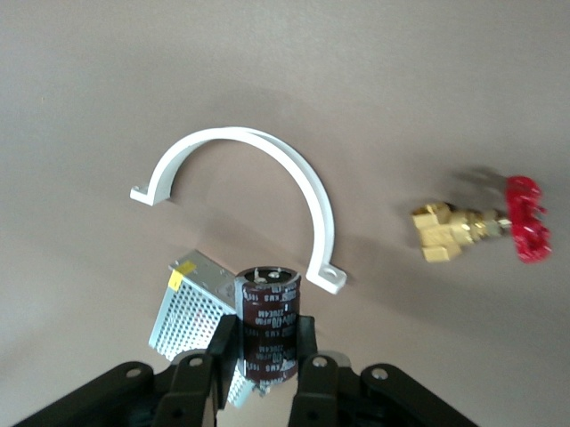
> Say the depth of the white curved clamp at (299,170).
Approximately 24.2 cm.
> Compare the depth of the surface at (187,377) and the surface at (482,263); which is closer to the camera?
The surface at (187,377).
> Please tell me the depth of the capacitor at (270,320) as seen from the camera.
Approximately 14.4 cm.
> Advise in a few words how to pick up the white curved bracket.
Grip across its narrow band.
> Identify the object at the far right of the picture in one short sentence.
It is a brass valve with a red handle.
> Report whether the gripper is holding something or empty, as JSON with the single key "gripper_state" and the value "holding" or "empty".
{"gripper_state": "holding"}
